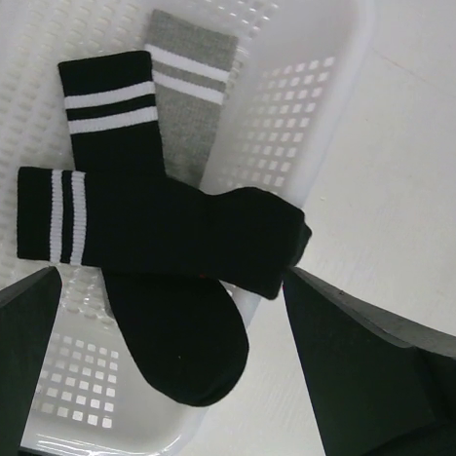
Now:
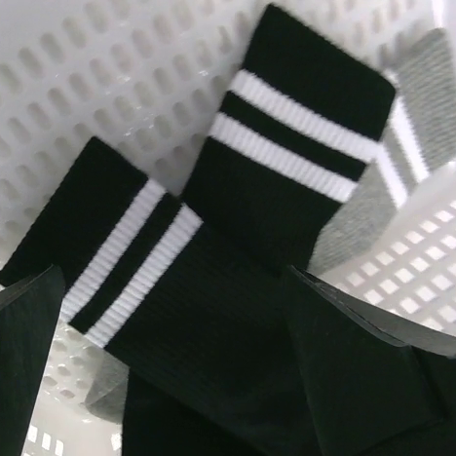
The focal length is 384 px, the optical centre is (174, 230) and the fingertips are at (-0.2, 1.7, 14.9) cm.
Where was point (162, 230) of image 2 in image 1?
[70, 188]
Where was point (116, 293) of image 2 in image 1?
[71, 232]
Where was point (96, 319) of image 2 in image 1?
[70, 252]
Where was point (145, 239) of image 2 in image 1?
[67, 197]
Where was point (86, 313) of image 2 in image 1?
[64, 251]
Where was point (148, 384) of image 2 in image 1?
[117, 273]
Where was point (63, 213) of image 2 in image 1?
[27, 208]
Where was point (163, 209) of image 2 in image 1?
[65, 179]
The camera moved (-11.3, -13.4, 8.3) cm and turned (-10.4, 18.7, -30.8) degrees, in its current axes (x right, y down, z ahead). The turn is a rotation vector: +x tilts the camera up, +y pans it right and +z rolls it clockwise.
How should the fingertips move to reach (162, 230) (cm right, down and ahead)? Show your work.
In image 1: (70, 188)
Lens distortion: small
Corrected for the turn = (70, 188) rotated by (10.4, -18.7, 30.8) degrees = (-20, 11)
Disparity in y = 11 - 230 = -219 px
Pixels from centre = 11 - 230 = -219 px
Depth = (focal length * move down - pixels from centre * move ahead) / disparity = (384 * (-13.4) - (-219) * 8.3) / (-219) = (-5145.6 - (-1817.7)) / (-219) = -3327.9 / (-219) = 15.2 cm
Right of the camera = (x - centre x) * depth / focal length = (162 - 174) * 15.2 / 384 = -0.5 cm
Down from the camera = (y - centre y) * depth / focal length = (230 - 230) * 15.2 / 384 = 0.0 cm
From the fingertips = (right, down, depth) - fingertips = (-0.5, 0.0, 15.2) - (-0.2, 1.7, 14.9) = (-0.3, -1.7, 0.3) cm
Between the fingers? maybe
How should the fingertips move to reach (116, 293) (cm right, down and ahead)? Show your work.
In image 1: (71, 232)
Lens distortion: small
Corrected for the turn = (71, 232) rotated by (10.4, -18.7, 30.8) degrees = (-44, 58)
Disparity in y = 58 - 293 = -235 px
Pixels from centre = 58 - 230 = -172 px
Depth = (focal length * move down - pixels from centre * move ahead) / disparity = (384 * (-13.4) - (-172) * 8.3) / (-235) = (-5145.6 - (-1427.6)) / (-235) = -3718 / (-235) = 15.8 cm
Right of the camera = (x - centre x) * depth / focal length = (116 - 174) * 15.8 / 384 = -2.4 cm
Down from the camera = (y - centre y) * depth / focal length = (293 - 230) * 15.8 / 384 = 2.6 cm
From the fingertips = (right, down, depth) - fingertips = (-2.4, 2.6, 15.8) - (-0.2, 1.7, 14.9) = (-2.2, 0.9, 0.9) cm
Between the fingers? maybe
